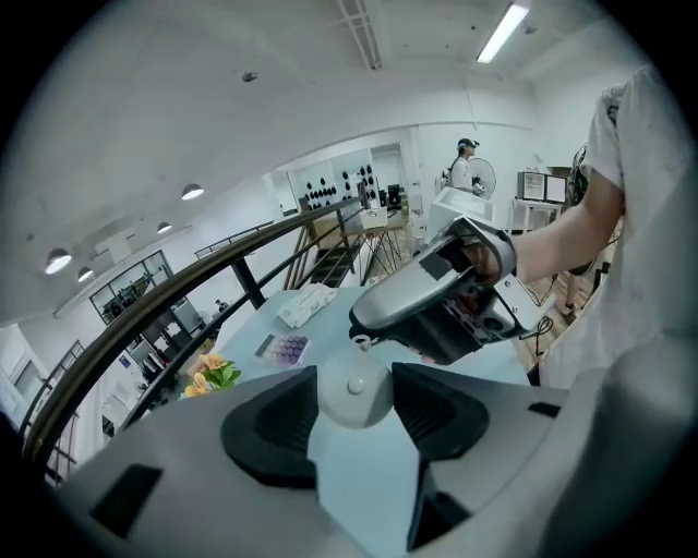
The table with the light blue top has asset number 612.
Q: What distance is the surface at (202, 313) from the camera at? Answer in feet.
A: 14.5 ft from the camera.
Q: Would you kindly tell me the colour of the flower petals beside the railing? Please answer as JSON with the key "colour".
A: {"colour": "orange"}
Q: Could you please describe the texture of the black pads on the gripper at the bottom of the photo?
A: The black gripper pads have ridged inner surfaces.
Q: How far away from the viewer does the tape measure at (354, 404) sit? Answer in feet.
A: The tape measure at (354, 404) sits about 0.3 ft away.
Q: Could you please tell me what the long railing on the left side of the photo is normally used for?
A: A railing like that is normally used to keep people from falling over the edge and to give them something to hold.
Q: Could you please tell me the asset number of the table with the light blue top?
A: The asset number of that table is 612.
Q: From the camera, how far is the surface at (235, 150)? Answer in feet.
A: 8.1 ft or so.
